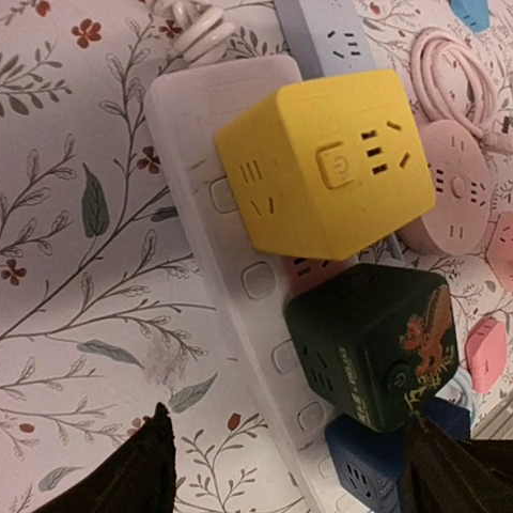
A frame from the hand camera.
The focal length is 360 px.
[request] Printing this photo line by line beginning at the top, would the dark green cube plug start printing earlier than the yellow cube adapter?
[reply] no
[request] Which edge of the image, right or left, is the long white socket strip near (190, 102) closer to than the gripper is?
[reply] left
[request] With the camera turning leftward, would whatever is at the centre of the current view leave the shot earlier or later than the dark green cube plug?
[reply] later
[request] Knock the yellow cube adapter into the long white socket strip: which way does the long white socket strip go on camera, right or left?
[reply] left
